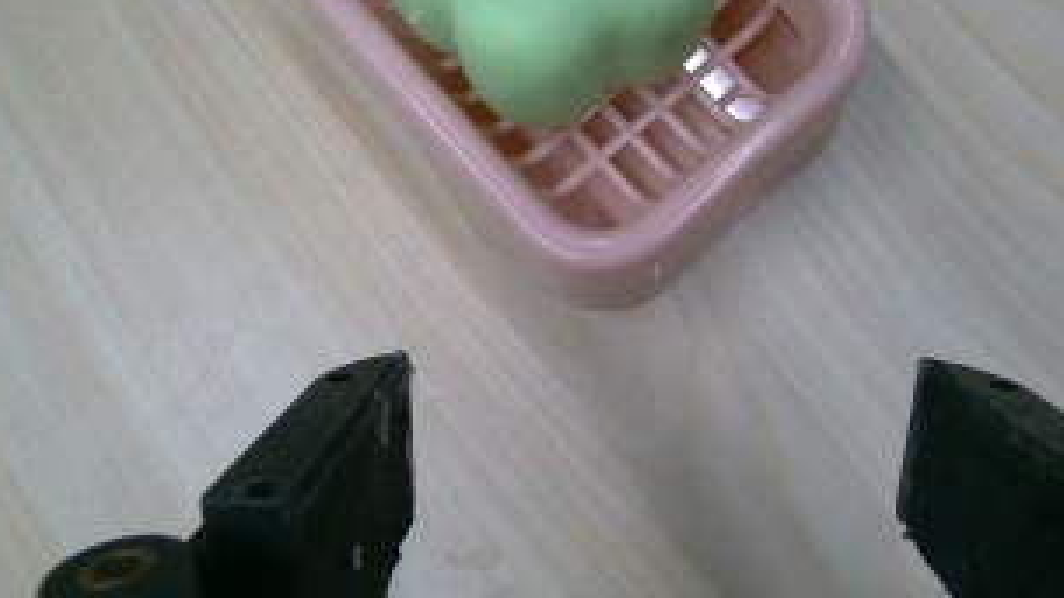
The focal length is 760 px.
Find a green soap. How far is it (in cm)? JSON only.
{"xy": [544, 8], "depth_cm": 13.3}
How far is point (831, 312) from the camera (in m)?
0.175
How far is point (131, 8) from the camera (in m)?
0.196
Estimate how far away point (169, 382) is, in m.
0.182
